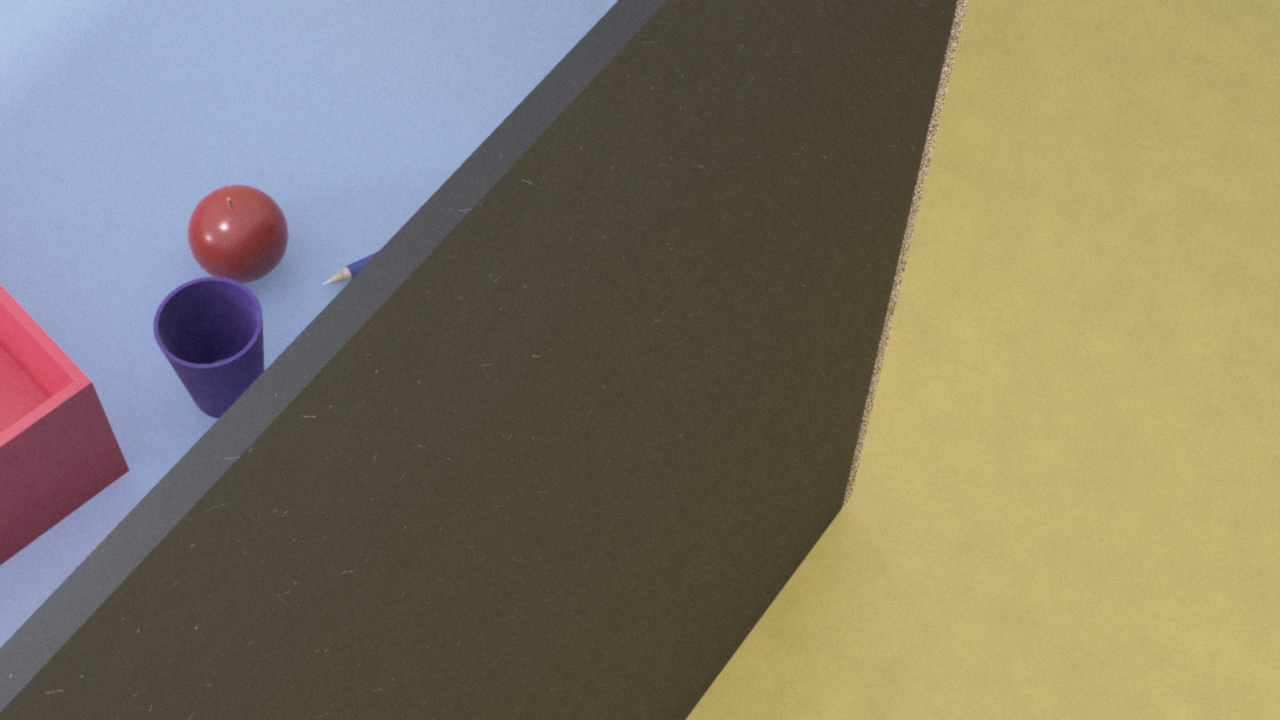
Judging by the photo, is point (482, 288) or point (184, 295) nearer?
point (482, 288)

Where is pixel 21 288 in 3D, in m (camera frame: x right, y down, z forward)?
(-0.451, -0.052, 1.454)

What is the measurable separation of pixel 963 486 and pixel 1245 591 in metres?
0.32

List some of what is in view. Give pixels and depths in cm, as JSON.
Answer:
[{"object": "cup", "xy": [212, 336], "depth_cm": 140.0}]

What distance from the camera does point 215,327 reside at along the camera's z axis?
139.4 centimetres

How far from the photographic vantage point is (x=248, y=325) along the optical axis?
1.38 meters

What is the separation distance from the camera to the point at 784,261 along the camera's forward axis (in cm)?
145.5

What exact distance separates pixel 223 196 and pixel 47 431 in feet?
0.76

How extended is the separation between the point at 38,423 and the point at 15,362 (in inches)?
6.75

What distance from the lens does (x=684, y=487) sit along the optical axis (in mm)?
1553

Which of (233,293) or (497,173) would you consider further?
(233,293)

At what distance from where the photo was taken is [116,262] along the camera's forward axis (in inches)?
57.79

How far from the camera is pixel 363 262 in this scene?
4.784ft

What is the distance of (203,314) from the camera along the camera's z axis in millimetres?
1380

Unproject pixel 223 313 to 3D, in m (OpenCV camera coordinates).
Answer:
(-0.289, -0.032, 1.383)

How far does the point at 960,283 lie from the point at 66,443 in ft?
4.27

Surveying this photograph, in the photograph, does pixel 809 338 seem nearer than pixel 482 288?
No

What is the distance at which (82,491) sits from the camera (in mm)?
1352
